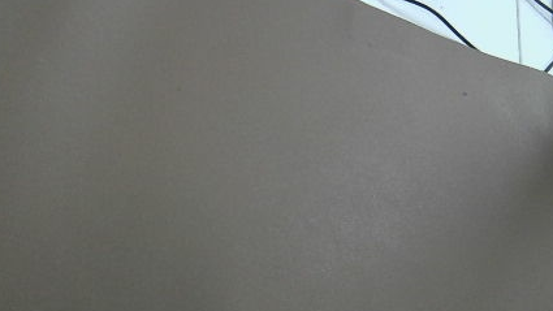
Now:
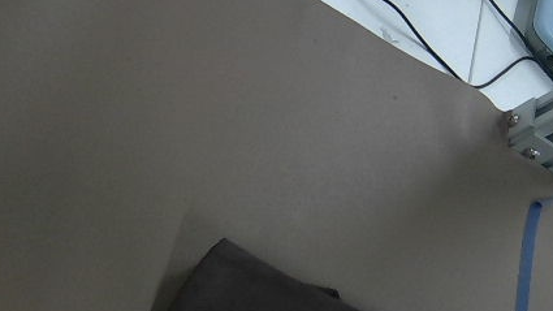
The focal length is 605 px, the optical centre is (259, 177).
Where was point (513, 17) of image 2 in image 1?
[551, 4]
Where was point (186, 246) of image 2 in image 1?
[278, 286]
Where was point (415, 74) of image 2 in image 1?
[481, 67]
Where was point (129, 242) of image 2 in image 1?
[215, 290]
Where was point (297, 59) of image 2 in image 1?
[355, 67]
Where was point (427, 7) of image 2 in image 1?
[462, 6]
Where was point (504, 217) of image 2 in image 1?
out of view
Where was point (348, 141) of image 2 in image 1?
[427, 146]
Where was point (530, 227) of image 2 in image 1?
out of view
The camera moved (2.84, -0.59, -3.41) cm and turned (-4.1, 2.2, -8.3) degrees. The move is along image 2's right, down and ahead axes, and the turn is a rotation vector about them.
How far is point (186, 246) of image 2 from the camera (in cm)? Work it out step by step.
Same point in image 1: (278, 286)
Lens distortion: small
With the camera's turn undone = (278, 286) rotated by (4.1, -2.2, 8.3) degrees = (242, 242)
Disparity in x = 242 − 186 = 56 px
Pixels from centre = 242 − 259 = -17 px
Depth = (focal length × move right − pixels from centre × move ahead) ÷ disparity = (605 × 2.84 − (-17) × (-3.41)) ÷ 56 = (1718.2 − 57.97) ÷ 56 = 1660.23 ÷ 56 = 29.6 cm
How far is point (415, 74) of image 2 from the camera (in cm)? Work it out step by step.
Same point in image 1: (481, 67)
Lens distortion: small
With the camera's turn undone = (481, 67) rotated by (4.1, -2.2, 8.3) degrees = (474, 55)
Disparity in x = 474 − 415 = 59 px
Pixels from centre = 474 − 259 = 215 px
Depth = (focal length × move right − pixels from centre × move ahead) ÷ disparity = (605 × 2.84 − 215 × (-3.41)) ÷ 59 = (1718.2 − (-733.15)) ÷ 59 = 2451.35 ÷ 59 = 41.5 cm
